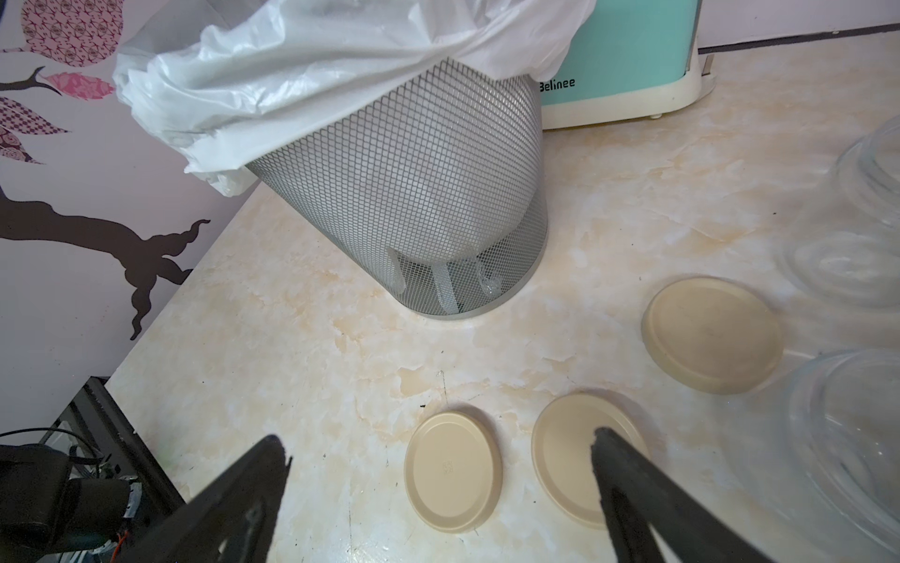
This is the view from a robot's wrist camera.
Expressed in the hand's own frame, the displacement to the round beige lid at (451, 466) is 10 mm right, 179 mm down and 114 mm forward.
